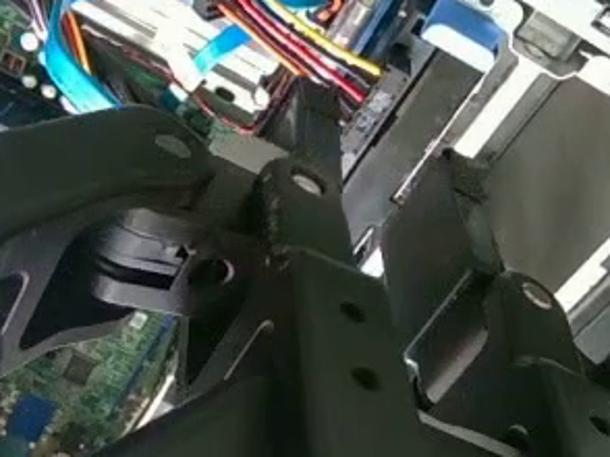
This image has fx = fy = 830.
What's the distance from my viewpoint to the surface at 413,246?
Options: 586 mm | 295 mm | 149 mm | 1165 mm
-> 149 mm
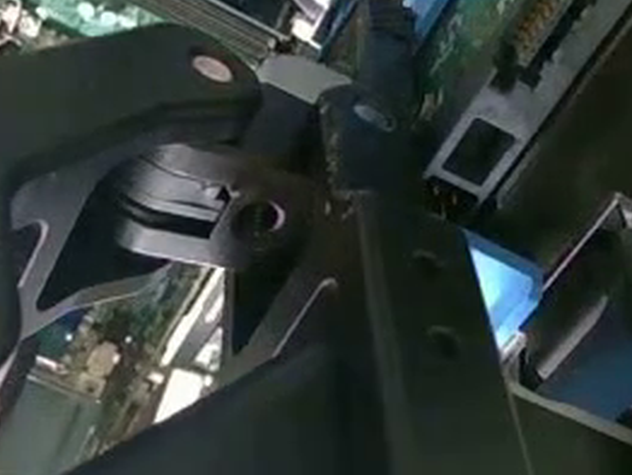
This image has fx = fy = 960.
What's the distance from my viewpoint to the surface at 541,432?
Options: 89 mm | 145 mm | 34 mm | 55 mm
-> 89 mm
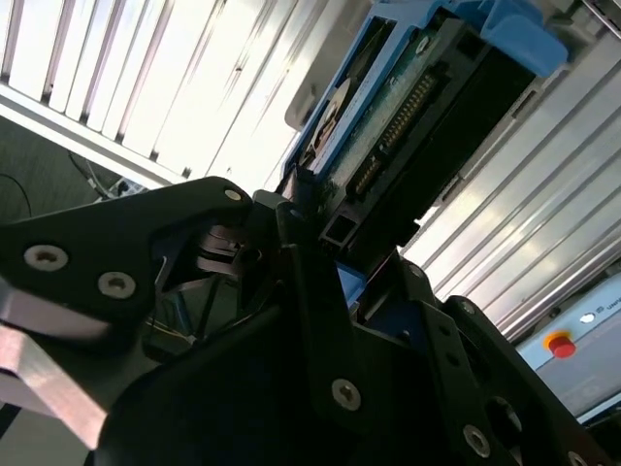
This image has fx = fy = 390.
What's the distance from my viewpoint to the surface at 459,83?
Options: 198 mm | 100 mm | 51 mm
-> 100 mm
